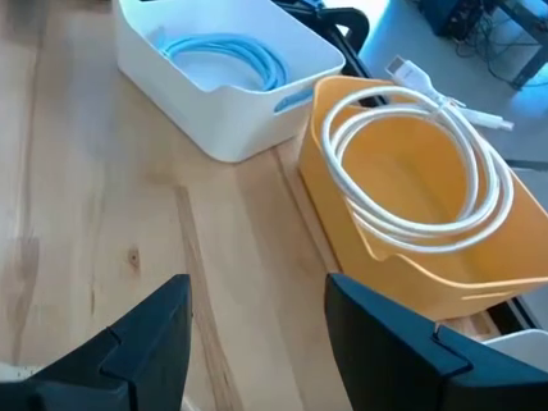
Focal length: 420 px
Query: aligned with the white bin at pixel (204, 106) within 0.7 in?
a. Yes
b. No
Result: b
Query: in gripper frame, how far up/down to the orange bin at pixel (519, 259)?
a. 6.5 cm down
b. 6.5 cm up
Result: a
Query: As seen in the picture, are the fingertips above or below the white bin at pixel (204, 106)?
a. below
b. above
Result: a
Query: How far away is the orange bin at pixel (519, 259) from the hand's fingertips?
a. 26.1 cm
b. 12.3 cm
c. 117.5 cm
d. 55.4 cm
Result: a
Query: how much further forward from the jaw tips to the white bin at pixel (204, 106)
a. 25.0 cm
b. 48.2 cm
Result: a
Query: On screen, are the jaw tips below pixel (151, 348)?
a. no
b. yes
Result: a
